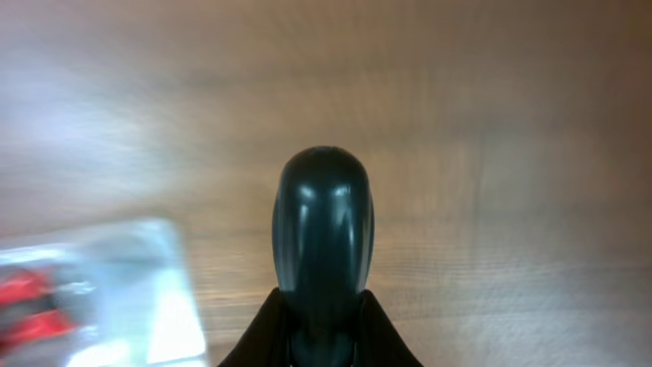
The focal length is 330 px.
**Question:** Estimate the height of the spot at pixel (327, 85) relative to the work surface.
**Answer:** Around 0.0 cm.

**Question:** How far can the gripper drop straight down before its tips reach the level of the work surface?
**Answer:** Around 8.4 cm.

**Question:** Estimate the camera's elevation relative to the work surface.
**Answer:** Around 16.6 cm.

